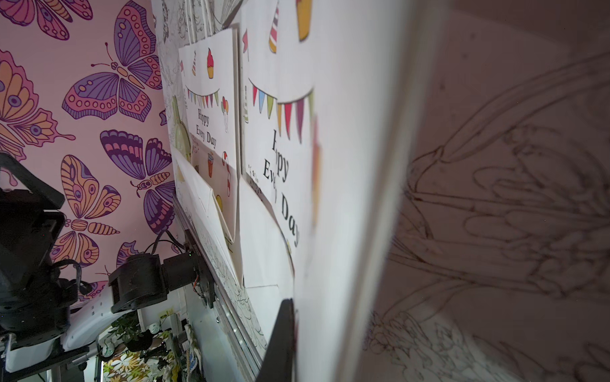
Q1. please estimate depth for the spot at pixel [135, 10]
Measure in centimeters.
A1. Approximately 52.6 cm.

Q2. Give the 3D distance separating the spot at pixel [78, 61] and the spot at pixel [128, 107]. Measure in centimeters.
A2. Approximately 12.5 cm.

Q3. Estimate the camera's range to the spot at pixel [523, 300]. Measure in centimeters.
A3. Approximately 7.5 cm.

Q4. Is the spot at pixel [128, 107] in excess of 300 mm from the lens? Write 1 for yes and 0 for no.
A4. 1

